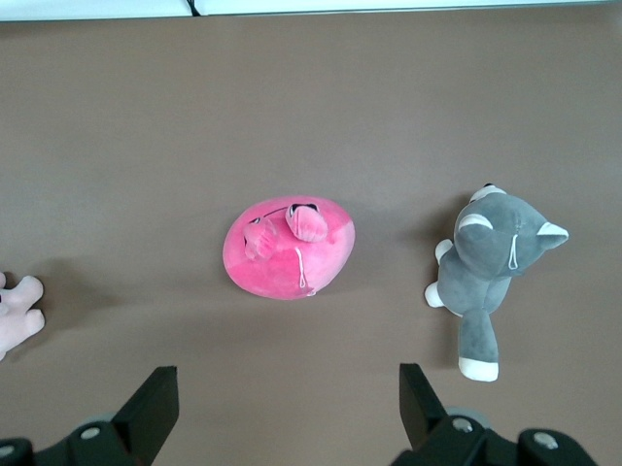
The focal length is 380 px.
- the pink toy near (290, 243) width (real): 17.9 cm
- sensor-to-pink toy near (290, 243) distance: 46.1 cm
